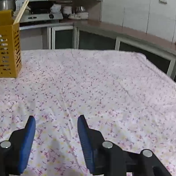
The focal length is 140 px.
The z-distance from the camera to the pot seen at (x=4, y=3) is 85 cm.
The z-distance from the camera to the point at (x=61, y=164) is 15 cm.
The z-distance from the camera to the point at (x=172, y=52) is 82 cm.
The z-distance from the camera to the point at (x=94, y=86) is 31 cm.
The z-distance from the camera to the point at (x=95, y=45) is 132 cm.
The z-distance from the camera to the point at (x=138, y=77) is 38 cm.
As the crow flies, the pot seen at (x=4, y=3) to the point at (x=81, y=88) is 112 cm.
The camera depth at the point at (x=17, y=7) is 127 cm.
